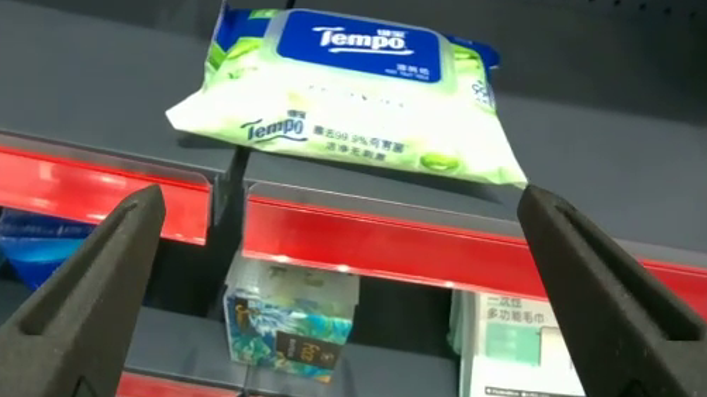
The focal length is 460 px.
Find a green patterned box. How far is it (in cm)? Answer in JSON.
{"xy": [288, 301], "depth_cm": 46.1}
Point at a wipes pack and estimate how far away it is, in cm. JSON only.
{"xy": [335, 87], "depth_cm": 25.3}
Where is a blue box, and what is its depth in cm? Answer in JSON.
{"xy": [38, 238], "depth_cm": 55.7}
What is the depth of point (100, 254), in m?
0.093
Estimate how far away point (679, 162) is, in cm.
32.4
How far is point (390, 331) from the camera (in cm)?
64.7
